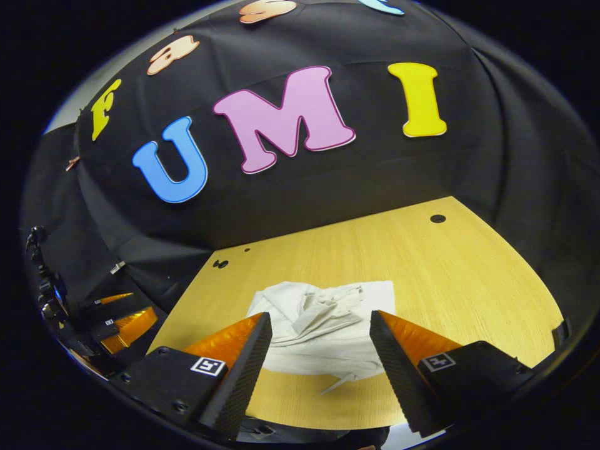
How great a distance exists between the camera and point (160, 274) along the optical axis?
0.86m

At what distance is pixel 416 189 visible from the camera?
0.65 m

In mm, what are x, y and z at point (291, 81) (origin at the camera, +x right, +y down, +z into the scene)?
(-34, -476, 442)

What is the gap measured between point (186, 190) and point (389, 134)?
755mm

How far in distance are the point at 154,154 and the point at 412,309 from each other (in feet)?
3.16

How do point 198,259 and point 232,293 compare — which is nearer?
point 232,293

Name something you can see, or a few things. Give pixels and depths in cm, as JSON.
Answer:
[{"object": "table", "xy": [461, 275], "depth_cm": 34.9}]

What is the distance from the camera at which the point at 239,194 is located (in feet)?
2.28

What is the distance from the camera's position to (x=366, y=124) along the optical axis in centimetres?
52.1

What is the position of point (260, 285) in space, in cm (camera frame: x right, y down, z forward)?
(-12.7, 22.0, 60.3)

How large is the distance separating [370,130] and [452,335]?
2.132 feet

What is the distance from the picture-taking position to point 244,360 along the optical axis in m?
0.08

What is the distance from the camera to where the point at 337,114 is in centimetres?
51.0

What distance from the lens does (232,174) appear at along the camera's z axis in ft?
2.12

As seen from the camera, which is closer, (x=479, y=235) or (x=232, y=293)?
(x=479, y=235)

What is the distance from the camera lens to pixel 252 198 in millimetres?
707

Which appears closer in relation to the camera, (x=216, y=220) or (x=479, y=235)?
(x=479, y=235)

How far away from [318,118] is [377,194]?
1.194ft
